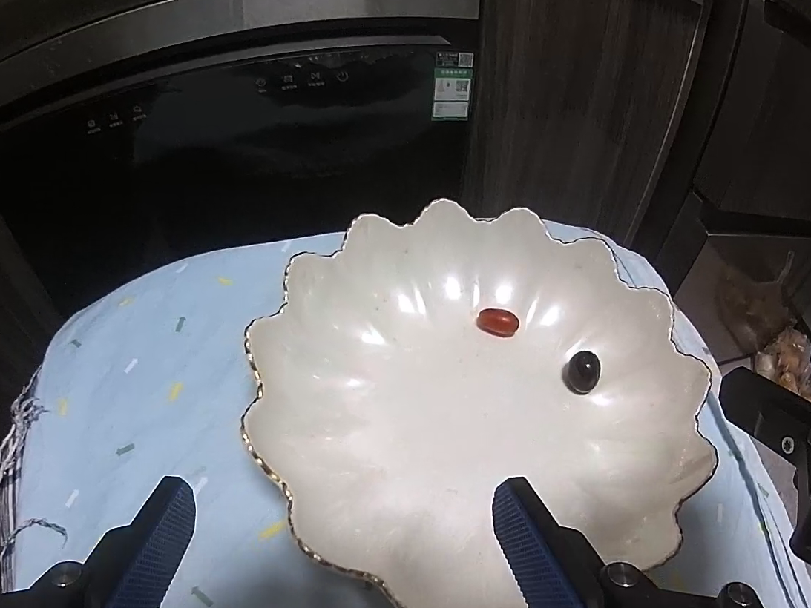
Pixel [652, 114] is 8 centimeters above the table.
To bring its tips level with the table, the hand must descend 14 centimeters.
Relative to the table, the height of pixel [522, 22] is 18 centimeters.
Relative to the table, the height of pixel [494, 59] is 13 centimeters.
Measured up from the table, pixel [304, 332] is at 4 centimeters.
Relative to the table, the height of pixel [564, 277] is 4 centimeters.
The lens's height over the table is 26 centimeters.
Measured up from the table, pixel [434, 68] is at 11 centimeters.
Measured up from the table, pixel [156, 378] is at 0 centimeters.
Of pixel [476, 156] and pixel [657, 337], pixel [657, 337] is higher.
